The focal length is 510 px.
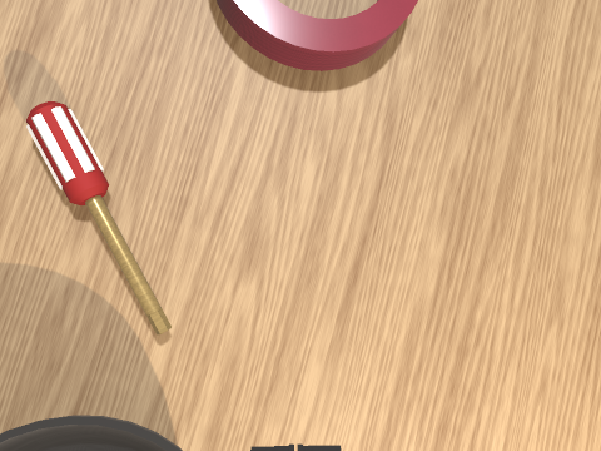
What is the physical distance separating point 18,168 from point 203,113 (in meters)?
0.089

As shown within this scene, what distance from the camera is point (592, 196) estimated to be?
0.289 meters

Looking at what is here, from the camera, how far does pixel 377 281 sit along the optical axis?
0.851 feet

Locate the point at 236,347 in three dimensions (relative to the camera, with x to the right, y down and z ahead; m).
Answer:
(-0.031, 0.059, 0.243)

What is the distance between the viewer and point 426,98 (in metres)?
0.273

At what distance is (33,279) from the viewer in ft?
0.745

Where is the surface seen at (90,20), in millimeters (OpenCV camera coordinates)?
(-101, -99, 242)

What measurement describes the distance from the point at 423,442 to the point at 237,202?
6.03 inches

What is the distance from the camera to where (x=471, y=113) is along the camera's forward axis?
27.8 centimetres

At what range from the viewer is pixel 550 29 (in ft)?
0.959

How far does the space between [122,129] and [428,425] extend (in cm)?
21.1

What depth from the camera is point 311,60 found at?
0.249m

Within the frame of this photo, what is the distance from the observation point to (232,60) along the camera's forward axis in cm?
25.4

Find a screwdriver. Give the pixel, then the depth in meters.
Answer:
(89,191), 0.218 meters

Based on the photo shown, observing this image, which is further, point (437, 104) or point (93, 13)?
point (437, 104)

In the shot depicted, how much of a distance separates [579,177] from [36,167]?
28.4cm
